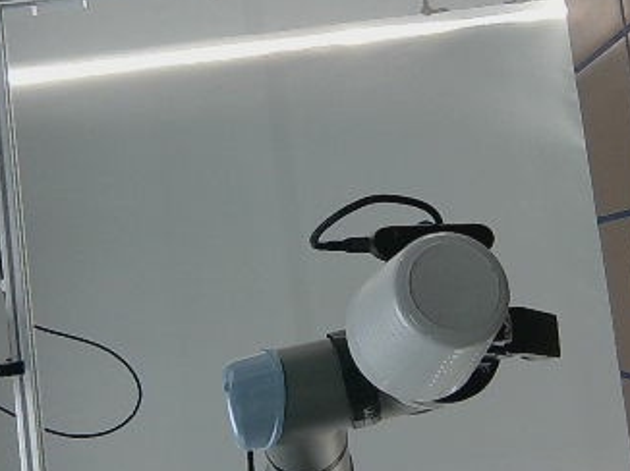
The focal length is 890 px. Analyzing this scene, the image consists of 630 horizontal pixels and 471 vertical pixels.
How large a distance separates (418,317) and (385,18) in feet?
6.787

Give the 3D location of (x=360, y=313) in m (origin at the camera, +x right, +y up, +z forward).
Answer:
(0.029, -0.051, 0.581)

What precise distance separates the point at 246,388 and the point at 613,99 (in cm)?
78.2

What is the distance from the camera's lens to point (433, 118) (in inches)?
97.03

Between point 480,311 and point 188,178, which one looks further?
point 188,178

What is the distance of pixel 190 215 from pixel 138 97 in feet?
1.192

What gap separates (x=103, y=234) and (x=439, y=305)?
2.084 metres

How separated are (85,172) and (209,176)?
0.347 m

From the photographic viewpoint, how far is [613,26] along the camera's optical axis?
121.7 cm

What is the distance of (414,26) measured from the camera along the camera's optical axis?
8.107 ft

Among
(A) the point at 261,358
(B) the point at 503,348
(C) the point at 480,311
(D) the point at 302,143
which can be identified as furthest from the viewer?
(D) the point at 302,143

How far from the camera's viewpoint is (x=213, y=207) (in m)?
2.479

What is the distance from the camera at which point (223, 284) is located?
2.470 metres

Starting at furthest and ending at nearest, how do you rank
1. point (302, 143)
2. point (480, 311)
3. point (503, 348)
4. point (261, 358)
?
point (302, 143) > point (261, 358) > point (503, 348) > point (480, 311)

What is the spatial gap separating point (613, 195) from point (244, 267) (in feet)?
4.344

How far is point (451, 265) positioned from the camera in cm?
51.9

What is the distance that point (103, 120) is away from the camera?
249.7 centimetres

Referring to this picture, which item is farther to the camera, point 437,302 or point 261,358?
point 261,358

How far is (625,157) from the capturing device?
124.3 centimetres

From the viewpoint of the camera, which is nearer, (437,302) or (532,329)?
(437,302)

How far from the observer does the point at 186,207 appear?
8.143 ft

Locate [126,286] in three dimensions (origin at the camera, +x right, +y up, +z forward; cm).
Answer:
(-52.0, -14.1, 248.3)

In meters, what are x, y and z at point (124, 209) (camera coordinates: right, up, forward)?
(-0.529, 0.073, 2.489)
